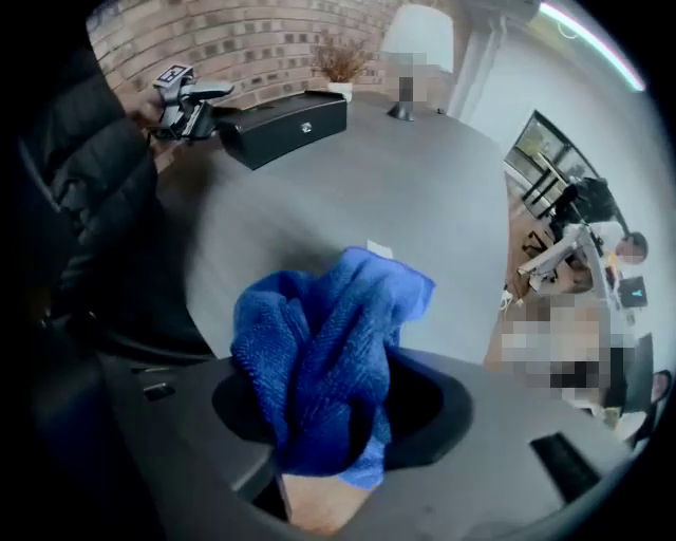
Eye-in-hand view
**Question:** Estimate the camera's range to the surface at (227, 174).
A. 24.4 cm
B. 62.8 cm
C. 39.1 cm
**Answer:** A

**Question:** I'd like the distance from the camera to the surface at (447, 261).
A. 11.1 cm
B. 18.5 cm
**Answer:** B

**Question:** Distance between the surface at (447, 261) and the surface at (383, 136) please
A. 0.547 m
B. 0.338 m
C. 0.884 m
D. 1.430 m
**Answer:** B

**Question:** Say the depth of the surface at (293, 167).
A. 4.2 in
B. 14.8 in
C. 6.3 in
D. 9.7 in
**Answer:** D

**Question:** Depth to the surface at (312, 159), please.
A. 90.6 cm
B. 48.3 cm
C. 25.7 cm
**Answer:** C

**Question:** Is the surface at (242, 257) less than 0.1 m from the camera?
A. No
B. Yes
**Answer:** A

